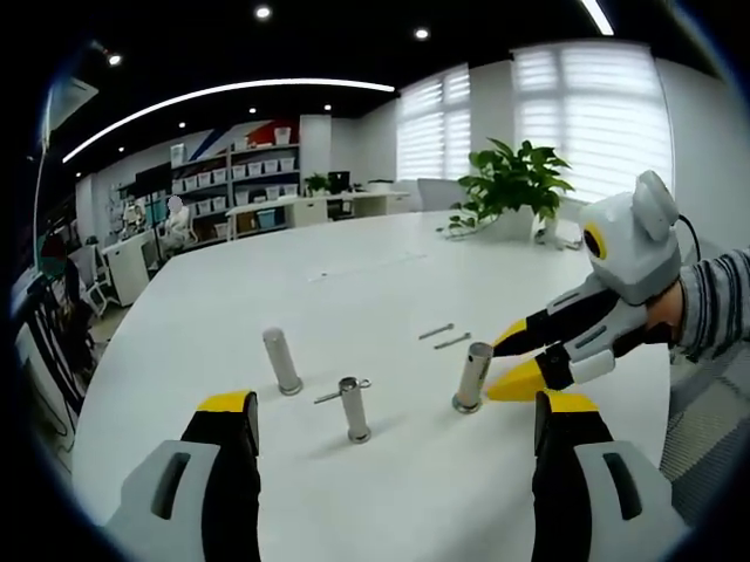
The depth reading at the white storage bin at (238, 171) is 3.774 m.
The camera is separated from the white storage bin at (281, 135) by 3.949 m.
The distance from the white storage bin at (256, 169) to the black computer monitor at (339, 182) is 2.056 m.
